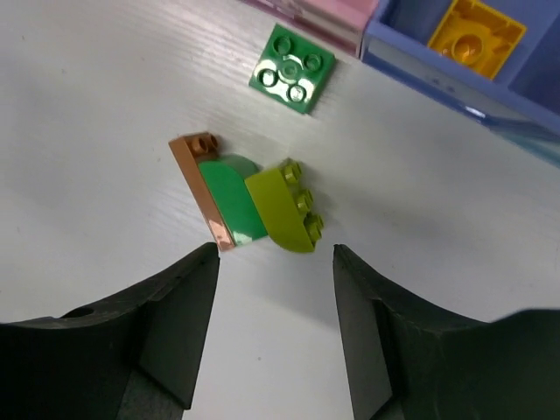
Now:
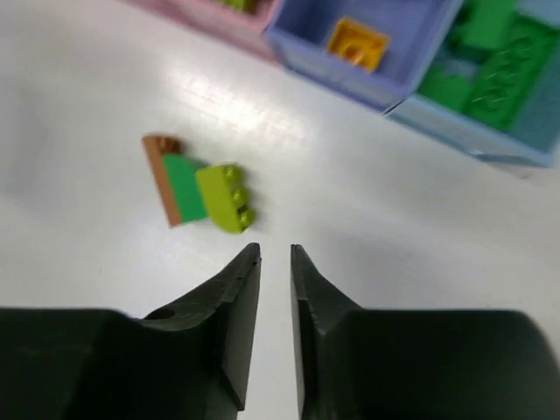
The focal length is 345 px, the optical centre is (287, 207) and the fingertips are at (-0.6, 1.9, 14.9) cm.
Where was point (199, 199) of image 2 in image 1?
[253, 214]
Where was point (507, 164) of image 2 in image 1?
out of view
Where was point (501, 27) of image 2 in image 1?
out of view
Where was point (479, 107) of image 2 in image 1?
out of view
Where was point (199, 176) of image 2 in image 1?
[250, 183]
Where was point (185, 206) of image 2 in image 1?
[234, 225]
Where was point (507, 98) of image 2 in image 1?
out of view
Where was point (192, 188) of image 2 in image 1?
[242, 200]
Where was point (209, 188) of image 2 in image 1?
[266, 198]
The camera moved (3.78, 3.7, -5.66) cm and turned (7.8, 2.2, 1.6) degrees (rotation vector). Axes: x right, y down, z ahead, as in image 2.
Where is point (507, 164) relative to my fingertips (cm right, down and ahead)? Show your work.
Match in image 1: out of view, so can't triangulate
Estimated depth ≈ 22.7 cm
Right of the camera = (x - centre x) · depth / focal length = (507 - 287) · 22.7 / 345 = 14.5 cm
Down from the camera = (y - centre y) · depth / focal length = (164 - 207) · 22.7 / 345 = -2.8 cm
From the fingertips = (right, down, depth) - fingertips = (14.5, -2.8, 22.7) - (-0.6, 1.9, 14.9) = (15.1, -4.7, 7.8) cm
Between the fingers? no
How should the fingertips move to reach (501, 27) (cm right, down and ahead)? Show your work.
Match in image 1: out of view, so can't triangulate
Estimated depth ≈ 18.1 cm
Right of the camera ≈ 11.4 cm
Down from the camera ≈ -9.6 cm
From the fingertips = (right, down, depth) - fingertips = (11.4, -9.6, 18.1) - (-0.6, 1.9, 14.9) = (12.0, -11.5, 3.2) cm
Between the fingers? no
